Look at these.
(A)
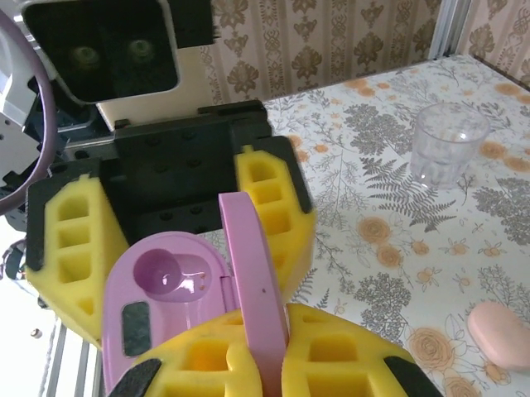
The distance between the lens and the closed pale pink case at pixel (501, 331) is 291 millimetres.
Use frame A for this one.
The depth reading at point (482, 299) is 337 millimetres.
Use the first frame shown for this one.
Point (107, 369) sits 88 millimetres from the camera.
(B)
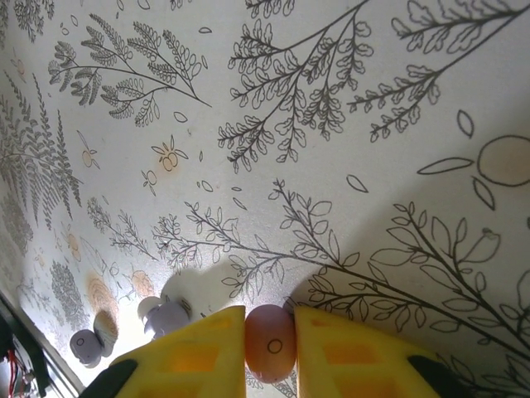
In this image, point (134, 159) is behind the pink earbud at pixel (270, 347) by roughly 40 millimetres.
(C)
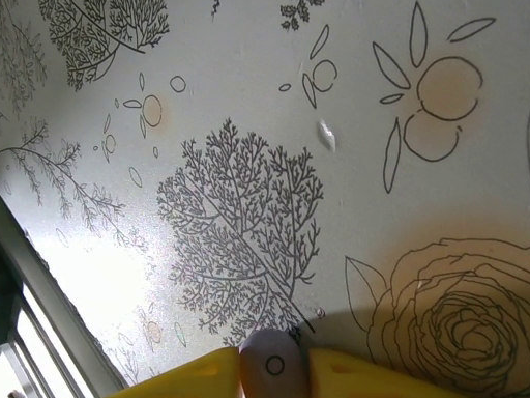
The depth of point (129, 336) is 146 millimetres.
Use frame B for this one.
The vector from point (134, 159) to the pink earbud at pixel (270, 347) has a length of 87 millimetres.
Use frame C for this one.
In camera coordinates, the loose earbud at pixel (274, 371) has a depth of 90 millimetres.
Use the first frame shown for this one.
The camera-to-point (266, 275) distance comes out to 71 millimetres.
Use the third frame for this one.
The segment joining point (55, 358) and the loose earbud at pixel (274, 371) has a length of 156 millimetres.
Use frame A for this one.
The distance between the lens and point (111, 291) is 99 millimetres.
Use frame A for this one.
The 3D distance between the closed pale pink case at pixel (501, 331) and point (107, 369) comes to 337 millimetres.
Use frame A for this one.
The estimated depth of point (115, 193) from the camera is 145 millimetres.
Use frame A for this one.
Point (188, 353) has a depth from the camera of 65 millimetres.
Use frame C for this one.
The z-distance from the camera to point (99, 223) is 147 millimetres.
